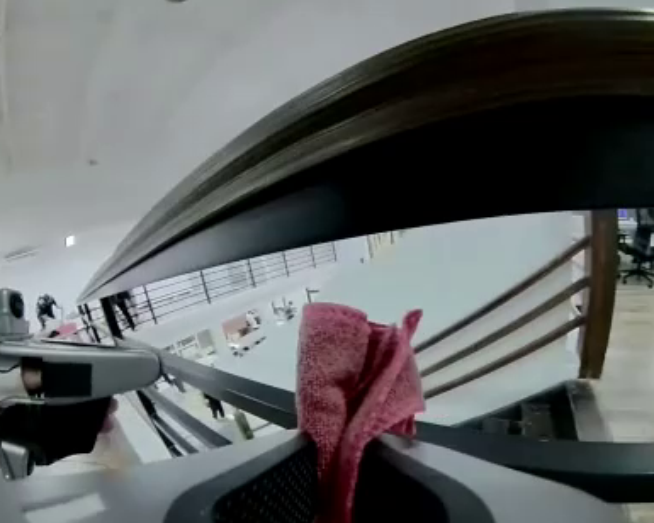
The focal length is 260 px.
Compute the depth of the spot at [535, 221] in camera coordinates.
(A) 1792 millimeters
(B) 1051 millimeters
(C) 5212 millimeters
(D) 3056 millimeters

B

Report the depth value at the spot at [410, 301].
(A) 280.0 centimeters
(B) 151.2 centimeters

B

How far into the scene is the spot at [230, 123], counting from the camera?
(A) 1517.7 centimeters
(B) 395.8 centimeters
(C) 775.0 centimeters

B

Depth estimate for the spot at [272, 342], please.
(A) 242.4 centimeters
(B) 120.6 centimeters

A

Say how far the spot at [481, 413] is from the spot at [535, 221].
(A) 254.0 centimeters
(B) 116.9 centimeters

B

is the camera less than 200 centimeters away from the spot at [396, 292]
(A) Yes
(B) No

A

